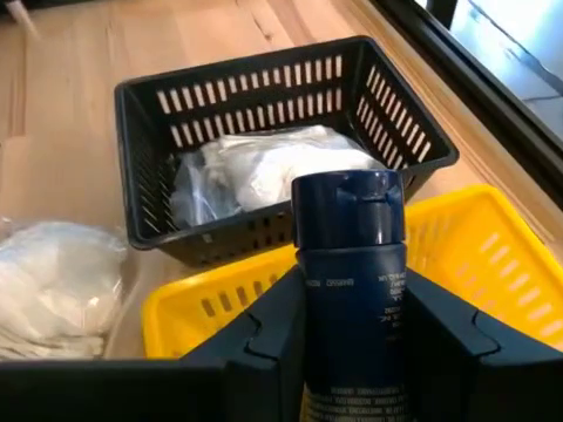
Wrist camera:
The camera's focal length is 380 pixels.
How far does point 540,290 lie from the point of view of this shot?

14.3 centimeters

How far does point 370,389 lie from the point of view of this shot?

8.0 centimeters

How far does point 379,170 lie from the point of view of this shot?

8.5 centimeters

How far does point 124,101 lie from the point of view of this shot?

21.0 centimeters

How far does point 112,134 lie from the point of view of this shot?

27.3 centimeters

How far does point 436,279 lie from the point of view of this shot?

19.2 centimeters

